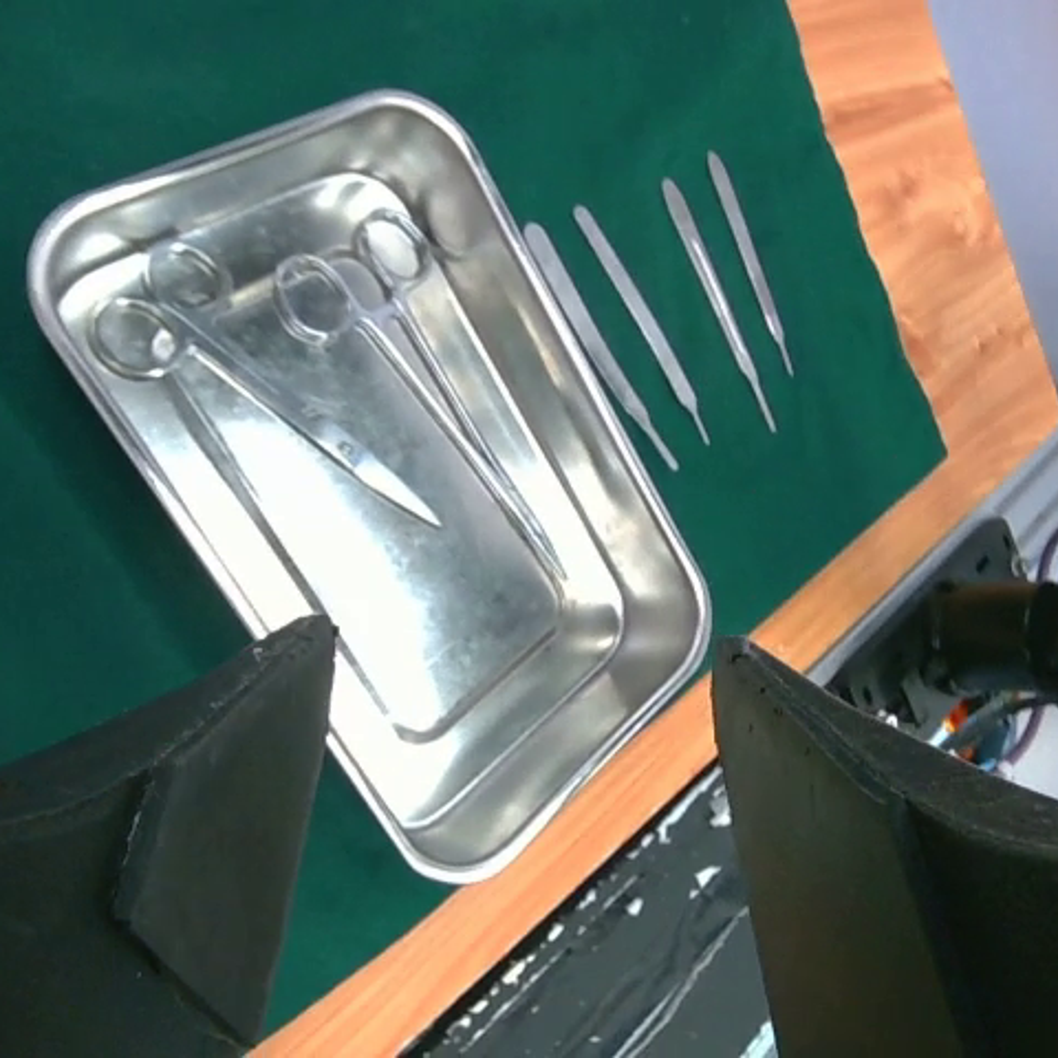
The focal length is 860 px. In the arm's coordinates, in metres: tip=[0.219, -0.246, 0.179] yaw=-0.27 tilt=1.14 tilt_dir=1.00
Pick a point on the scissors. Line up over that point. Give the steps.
Scissors: at (144, 340)
Where the gripper would land: (248, 659)
Offset right in the image ≈ -0.044 m
Offset up in the image ≈ 0.100 m
Image right, in the arm's axes = (cos(yaw), sin(yaw)) = (cos(-0.27), sin(-0.27)) = (0.964, -0.267)
Image up, in the arm's axes = (-sin(yaw), cos(yaw)) = (0.267, 0.964)
Move = offset right · image right + offset up · image up = -0.044 · (0.964, -0.267) + 0.100 · (0.267, 0.964) = (-0.016, 0.108) m
Target = tip + move = (0.219, -0.246) + (-0.016, 0.108) = (0.203, -0.138) m
Distance to move = √((-0.016)² + 0.108²) = 0.109 m
Lined up before moving (within 0.02 m)? 0.109 ≥ 0.02, so no
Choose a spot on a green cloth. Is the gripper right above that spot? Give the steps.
Green cloth: at (7, 594)
Where the gripper would land: (248, 659)
Offset right in the image ≈ -0.073 m
Offset up in the image ≈ 0.015 m
Image right, in the arm's axes = (cos(yaw), sin(yaw)) = (cos(-0.27), sin(-0.27)) = (0.964, -0.267)
Image up, in the arm's axes = (-sin(yaw), cos(yaw)) = (0.267, 0.964)
Move = offset right · image right + offset up · image up = -0.073 · (0.964, -0.267) + 0.015 · (0.267, 0.964) = (-0.066, 0.034) m
Target = tip + move = (0.219, -0.246) + (-0.066, 0.034) = (0.153, -0.212) m
Distance to move = √((-0.066)² + 0.034²) = 0.074 m
Lined up (within 0.02 m)? 0.074 ≥ 0.02, so no
